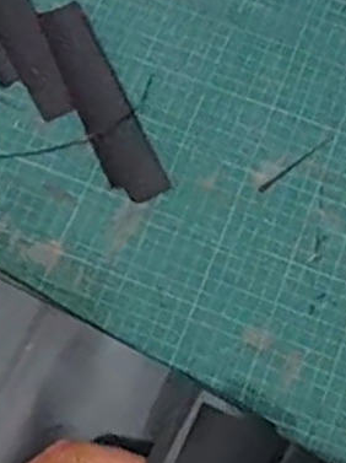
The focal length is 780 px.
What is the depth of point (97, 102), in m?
0.558
